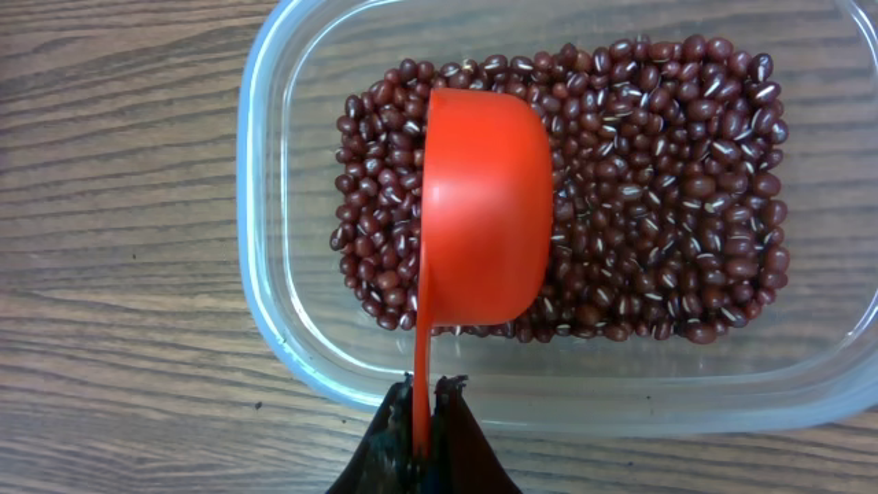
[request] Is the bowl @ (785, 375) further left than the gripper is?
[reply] No.
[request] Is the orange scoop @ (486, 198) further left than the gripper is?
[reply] No.
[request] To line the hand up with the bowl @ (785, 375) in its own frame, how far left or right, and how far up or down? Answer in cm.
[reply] 12.5 right / 3.7 down
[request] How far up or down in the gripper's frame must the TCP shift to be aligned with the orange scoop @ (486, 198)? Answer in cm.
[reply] 4.1 up
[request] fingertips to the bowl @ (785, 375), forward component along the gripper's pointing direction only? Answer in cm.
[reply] 5.4
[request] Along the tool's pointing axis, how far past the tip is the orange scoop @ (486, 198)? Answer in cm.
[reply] 1.6
